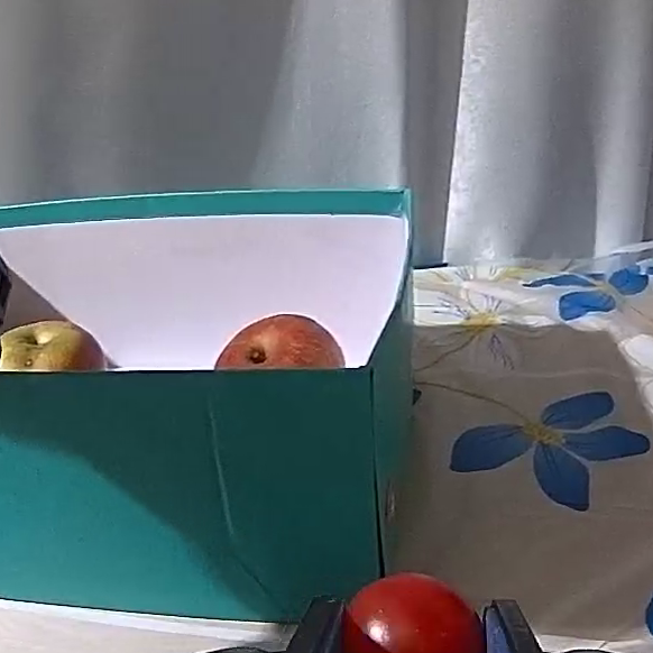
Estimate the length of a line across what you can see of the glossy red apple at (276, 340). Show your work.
True size ≈ 5.3 cm
Opposite edges: (229, 341), (335, 340)
Size in pixels = √((335 − 229)² + (341 − 340)²) = 106 px
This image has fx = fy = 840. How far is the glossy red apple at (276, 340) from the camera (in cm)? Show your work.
Distance = focal length × true size / size in pixels = 840 × 5.3 / 106 = 42.0 cm
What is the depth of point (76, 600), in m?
0.317
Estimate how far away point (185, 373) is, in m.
0.258
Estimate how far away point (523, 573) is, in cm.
33.8
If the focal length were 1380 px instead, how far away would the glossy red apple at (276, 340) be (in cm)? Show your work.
Distance = focal length × true size / size in pixels = 1380 × 5.3 / 106 = 69.0 cm
